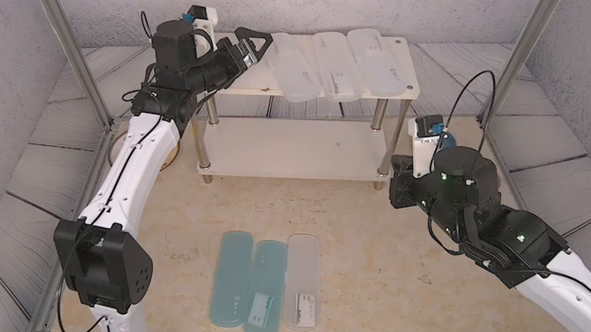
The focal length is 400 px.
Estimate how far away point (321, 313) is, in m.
0.858
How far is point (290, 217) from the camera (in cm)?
101.8
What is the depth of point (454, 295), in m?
0.881
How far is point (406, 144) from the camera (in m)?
1.166
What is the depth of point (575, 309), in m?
0.429
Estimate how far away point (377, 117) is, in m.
1.098
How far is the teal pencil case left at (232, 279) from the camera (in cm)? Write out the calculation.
Physical span ≈ 22.6 cm
Edges: (226, 328), (239, 230)
Apparent span = √((239 − 226)² + (328 − 230)²) = 99 px
Depth = focal length × physical span ÷ apparent span = 400 × 22.6 ÷ 99 = 91.3 cm
